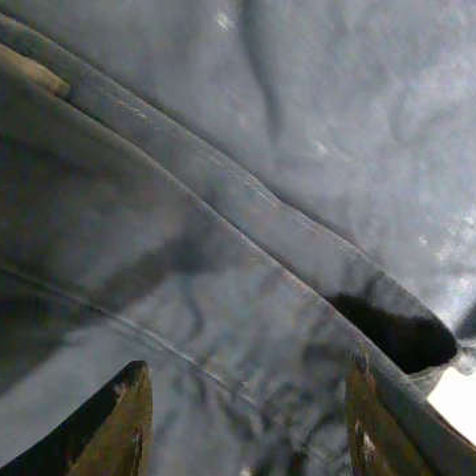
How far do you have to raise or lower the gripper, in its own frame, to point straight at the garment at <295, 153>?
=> Up by 0.034 m.
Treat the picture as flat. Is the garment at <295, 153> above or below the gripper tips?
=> Above.
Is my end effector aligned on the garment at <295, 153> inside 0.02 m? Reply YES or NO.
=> NO.
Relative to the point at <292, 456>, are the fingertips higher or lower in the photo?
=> Higher.
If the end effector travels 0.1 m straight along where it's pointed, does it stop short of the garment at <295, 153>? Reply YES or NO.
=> NO.
